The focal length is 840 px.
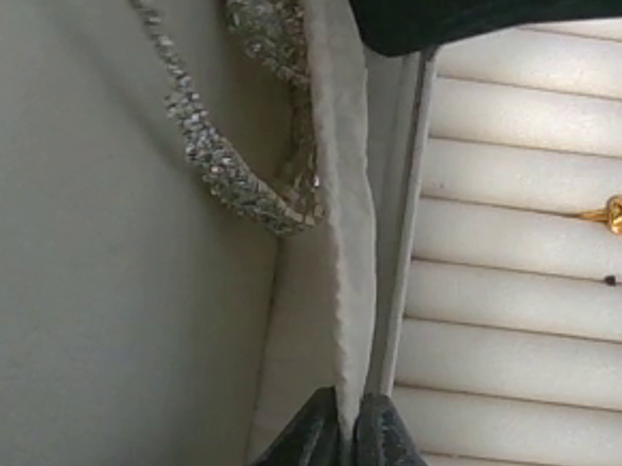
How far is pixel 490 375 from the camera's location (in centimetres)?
17.1

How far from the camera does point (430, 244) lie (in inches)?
6.92

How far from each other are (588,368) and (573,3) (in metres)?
0.079

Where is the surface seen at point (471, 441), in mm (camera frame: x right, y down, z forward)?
(34, 44, 170)

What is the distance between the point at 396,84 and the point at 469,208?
3.0 cm

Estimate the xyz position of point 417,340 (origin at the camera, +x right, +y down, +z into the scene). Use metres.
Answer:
(0.023, 0.023, 0.174)

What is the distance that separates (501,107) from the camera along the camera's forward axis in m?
0.178

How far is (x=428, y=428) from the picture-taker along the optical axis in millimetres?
172

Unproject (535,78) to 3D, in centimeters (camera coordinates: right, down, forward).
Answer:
(4.9, -3.3, 18.1)

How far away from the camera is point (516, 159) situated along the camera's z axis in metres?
0.177

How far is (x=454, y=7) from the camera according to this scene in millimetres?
134

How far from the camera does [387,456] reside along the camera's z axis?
4.22 inches

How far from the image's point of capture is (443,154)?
0.579ft

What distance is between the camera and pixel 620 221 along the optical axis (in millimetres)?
173
